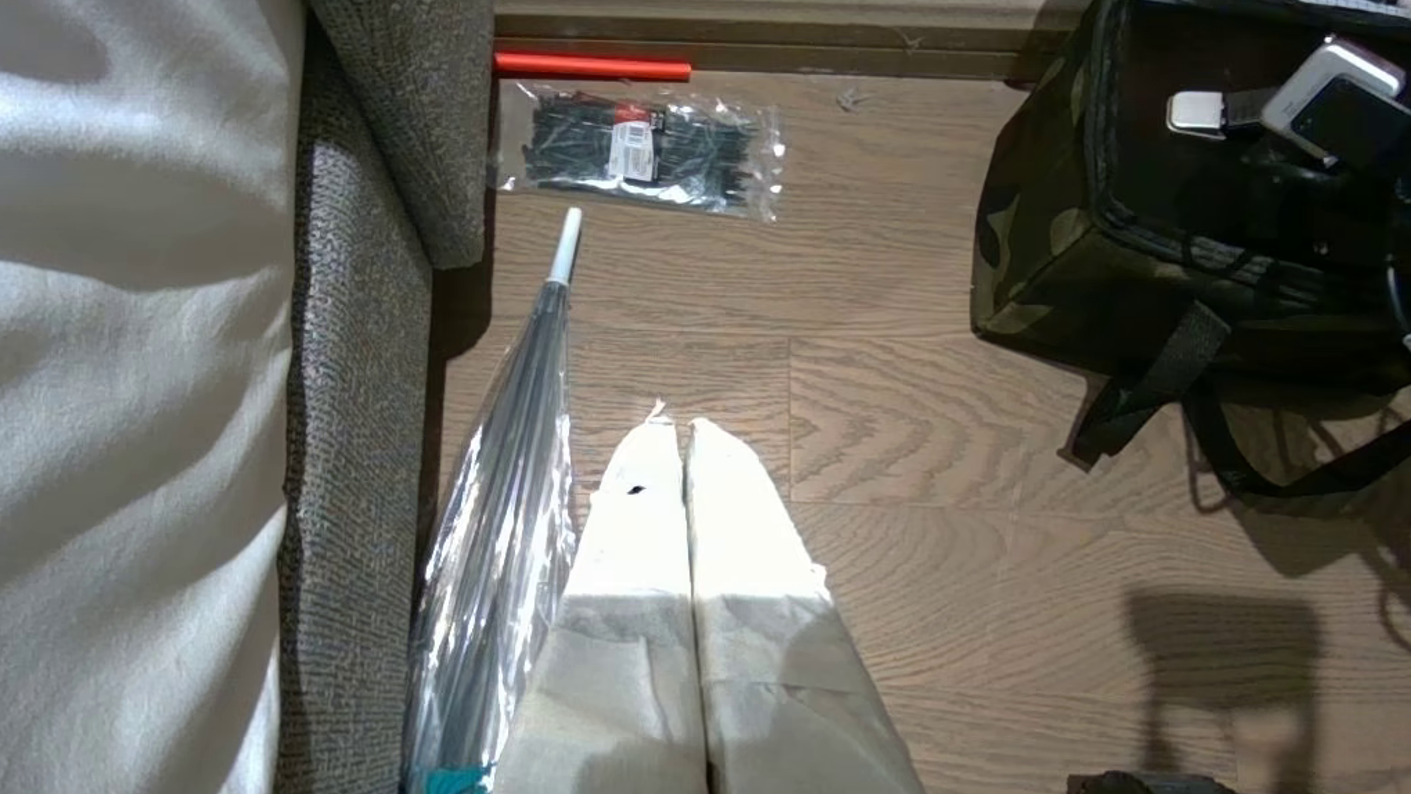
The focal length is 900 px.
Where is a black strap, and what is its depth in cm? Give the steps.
Position in the image: (1130, 397)
Opposite edges: (1075, 456), (1220, 319)
Apparent size = sqrt((1220 - 1075)**2 + (456 - 319)**2) = 199 px
Real size ~ 12.1 cm
Depth = focal length * real size / apparent size = 900 * 12.1 / 199 = 54.7 cm
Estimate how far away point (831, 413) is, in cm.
59.2
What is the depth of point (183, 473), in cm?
21.3
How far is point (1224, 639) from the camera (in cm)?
57.3
